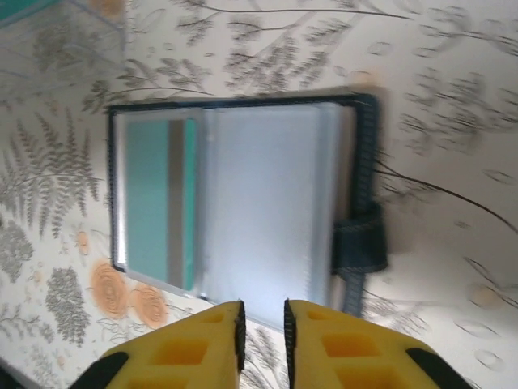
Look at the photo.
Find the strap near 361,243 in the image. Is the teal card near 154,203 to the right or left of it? left
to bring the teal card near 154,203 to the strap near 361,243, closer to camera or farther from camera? closer
